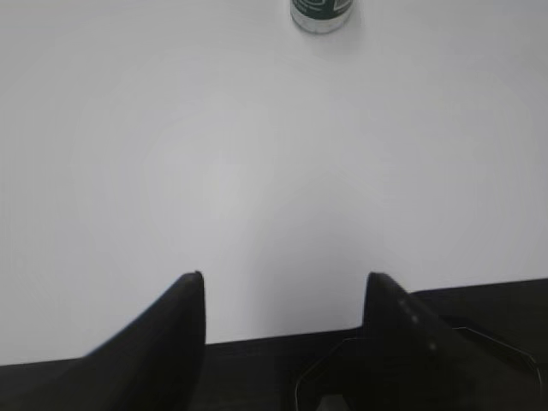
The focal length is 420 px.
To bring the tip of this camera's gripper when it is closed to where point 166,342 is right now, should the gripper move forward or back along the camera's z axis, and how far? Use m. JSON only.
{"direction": "back", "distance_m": 0.034}

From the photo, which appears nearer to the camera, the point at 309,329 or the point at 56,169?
the point at 309,329

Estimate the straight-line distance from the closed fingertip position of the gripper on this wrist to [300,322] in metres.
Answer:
0.232

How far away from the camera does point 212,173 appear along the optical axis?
0.370m

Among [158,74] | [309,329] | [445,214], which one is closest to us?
[309,329]

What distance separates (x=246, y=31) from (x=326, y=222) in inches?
7.78

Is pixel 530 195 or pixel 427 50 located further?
pixel 427 50

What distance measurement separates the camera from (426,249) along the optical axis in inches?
14.03

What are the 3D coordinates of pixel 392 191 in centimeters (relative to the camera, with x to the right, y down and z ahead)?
(10.3, 0.0, 36.8)

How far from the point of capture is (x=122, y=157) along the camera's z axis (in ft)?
1.220

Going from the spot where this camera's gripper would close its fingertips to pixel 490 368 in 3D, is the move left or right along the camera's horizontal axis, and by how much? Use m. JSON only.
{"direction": "right", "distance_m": 0.034}

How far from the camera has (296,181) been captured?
1.210 ft

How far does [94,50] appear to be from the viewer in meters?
0.396

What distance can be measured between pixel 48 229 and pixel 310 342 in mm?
237

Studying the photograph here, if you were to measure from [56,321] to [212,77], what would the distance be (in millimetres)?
245

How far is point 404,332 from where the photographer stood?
0.286 ft

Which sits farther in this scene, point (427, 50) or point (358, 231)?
point (427, 50)

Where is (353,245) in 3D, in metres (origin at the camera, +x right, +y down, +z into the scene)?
(0.067, 0.046, 0.356)

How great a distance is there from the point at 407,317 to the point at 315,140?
296 millimetres

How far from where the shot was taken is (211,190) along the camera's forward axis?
0.366 metres

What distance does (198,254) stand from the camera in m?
0.352

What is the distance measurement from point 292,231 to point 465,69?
223 mm

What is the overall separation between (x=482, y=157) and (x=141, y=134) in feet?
0.996

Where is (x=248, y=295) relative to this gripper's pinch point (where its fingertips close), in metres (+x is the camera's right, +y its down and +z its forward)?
(-0.023, 0.050, 0.225)

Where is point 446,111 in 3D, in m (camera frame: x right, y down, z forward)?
(0.157, -0.072, 0.386)

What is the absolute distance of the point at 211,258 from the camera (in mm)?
352

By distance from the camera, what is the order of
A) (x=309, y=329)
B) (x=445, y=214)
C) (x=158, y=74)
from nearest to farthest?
1. (x=309, y=329)
2. (x=445, y=214)
3. (x=158, y=74)
